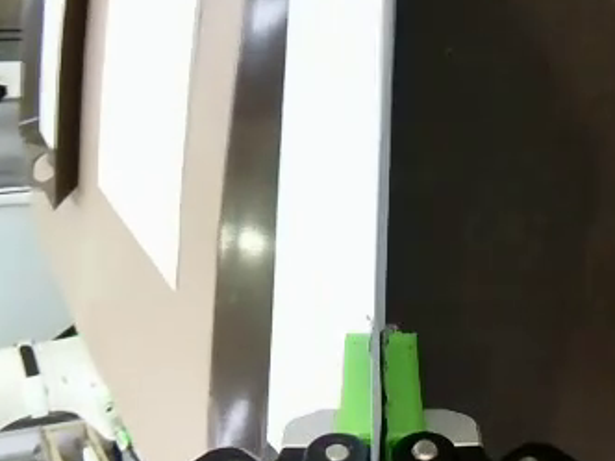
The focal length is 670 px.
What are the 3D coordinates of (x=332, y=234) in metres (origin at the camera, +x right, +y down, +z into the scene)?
(0.010, 0.002, 0.268)

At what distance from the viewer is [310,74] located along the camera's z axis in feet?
0.871

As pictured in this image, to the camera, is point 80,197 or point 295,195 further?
point 80,197

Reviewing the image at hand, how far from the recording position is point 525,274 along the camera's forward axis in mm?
186

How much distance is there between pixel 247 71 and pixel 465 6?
112 mm

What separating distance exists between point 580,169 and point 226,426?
0.244 meters

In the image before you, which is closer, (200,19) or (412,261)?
(412,261)

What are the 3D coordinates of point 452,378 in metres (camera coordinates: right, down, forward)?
(0.048, 0.050, 0.218)

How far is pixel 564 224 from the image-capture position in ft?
0.565

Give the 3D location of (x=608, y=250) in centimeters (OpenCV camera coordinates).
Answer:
(7.7, 0.6, 16.0)

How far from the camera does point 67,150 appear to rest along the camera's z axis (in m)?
0.671

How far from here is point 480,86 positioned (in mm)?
192

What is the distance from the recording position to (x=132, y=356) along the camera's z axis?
582 mm

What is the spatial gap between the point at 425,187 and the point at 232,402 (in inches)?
6.85

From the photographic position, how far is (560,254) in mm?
174

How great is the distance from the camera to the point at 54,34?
2.479 feet

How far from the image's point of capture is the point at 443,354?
0.220 m

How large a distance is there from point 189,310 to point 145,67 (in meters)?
0.179

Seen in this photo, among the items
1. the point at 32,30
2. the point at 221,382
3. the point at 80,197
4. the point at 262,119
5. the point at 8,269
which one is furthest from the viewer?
the point at 8,269

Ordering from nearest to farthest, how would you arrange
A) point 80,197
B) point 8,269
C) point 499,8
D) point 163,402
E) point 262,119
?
1. point 499,8
2. point 262,119
3. point 163,402
4. point 80,197
5. point 8,269

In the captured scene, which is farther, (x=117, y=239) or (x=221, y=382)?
(x=117, y=239)

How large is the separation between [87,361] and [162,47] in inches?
27.16

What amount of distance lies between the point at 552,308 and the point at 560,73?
65mm
